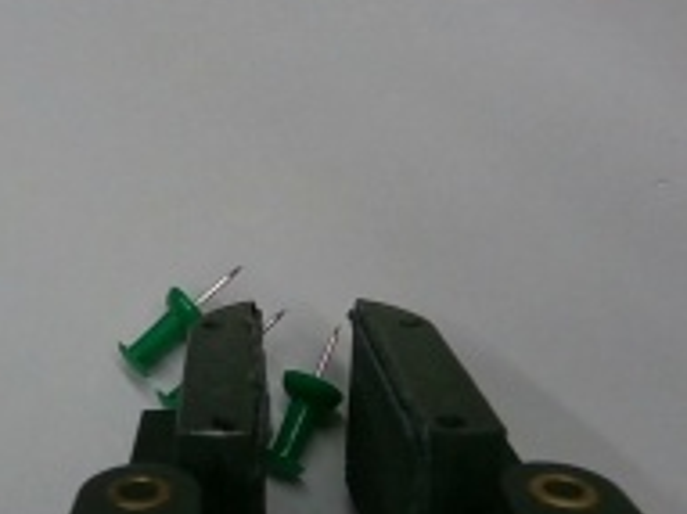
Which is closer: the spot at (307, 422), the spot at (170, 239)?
The spot at (307, 422)

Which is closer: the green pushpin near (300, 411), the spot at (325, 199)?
The green pushpin near (300, 411)

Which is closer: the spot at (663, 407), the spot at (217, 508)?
The spot at (217, 508)

